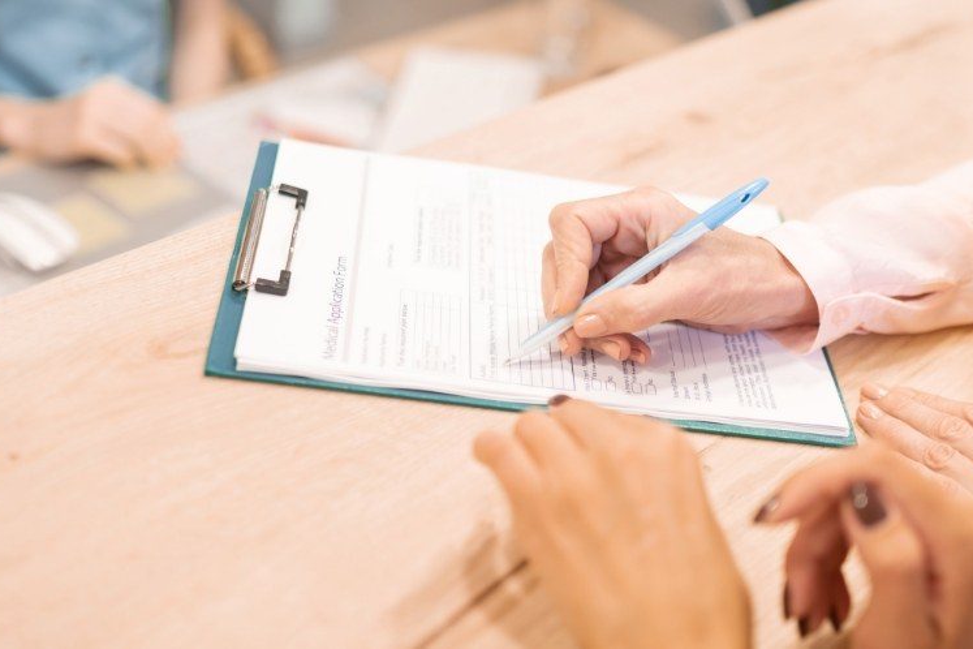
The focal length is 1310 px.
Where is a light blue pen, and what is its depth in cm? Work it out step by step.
Position in the image: (651, 259)
Endpoints: (504, 361), (765, 179)
Size in the image = sqrt((765 - 504)^2 + (361 - 179)^2) = 318 px
Physical size: about 14.6 cm
Depth = focal length * physical size / size in the image = 1310 * 14.6 / 318 = 60.1 cm
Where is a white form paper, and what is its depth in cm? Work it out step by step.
Position in the image: (482, 299)
Endpoints: (262, 240), (842, 407)
Size in the image = sqrt((842 - 262)^2 + (407 - 240)^2) = 604 px
Physical size: about 28.5 cm
Depth = focal length * physical size / size in the image = 1310 * 28.5 / 604 = 61.8 cm
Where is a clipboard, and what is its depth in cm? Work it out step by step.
Position in the image: (245, 282)
Endpoints: (227, 273), (852, 445)
Size in the image = sqrt((852 - 227)^2 + (445 - 273)^2) = 648 px
Physical size: about 29.3 cm
Depth = focal length * physical size / size in the image = 1310 * 29.3 / 648 = 59.2 cm
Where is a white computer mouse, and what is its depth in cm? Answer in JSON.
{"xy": [16, 231], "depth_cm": 82.1}
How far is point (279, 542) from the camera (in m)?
0.51
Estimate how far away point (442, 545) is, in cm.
52.5
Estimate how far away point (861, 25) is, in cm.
94.1
